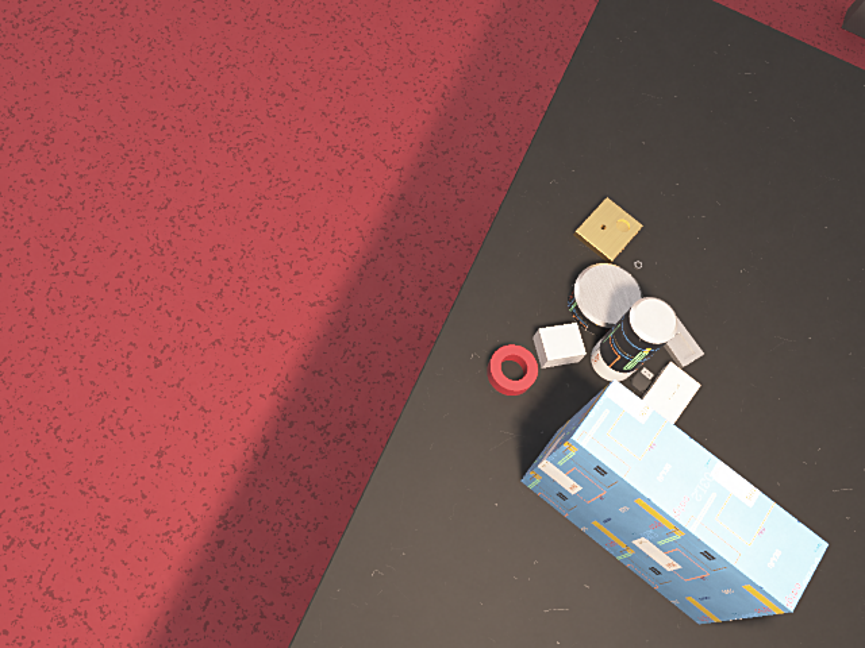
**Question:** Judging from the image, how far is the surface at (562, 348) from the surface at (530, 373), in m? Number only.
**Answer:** 0.048

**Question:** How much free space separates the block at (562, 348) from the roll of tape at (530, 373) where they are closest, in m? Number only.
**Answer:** 0.011

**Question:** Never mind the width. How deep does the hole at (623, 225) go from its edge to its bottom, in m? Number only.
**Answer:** 0.005

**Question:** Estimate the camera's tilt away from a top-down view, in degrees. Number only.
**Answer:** 24

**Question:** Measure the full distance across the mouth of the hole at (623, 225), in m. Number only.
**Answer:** 0.019

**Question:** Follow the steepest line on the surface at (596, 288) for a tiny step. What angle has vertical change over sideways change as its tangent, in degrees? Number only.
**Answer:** 0

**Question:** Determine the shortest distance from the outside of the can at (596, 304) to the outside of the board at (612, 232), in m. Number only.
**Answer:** 0.017

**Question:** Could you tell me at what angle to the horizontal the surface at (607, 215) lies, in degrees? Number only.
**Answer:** 0

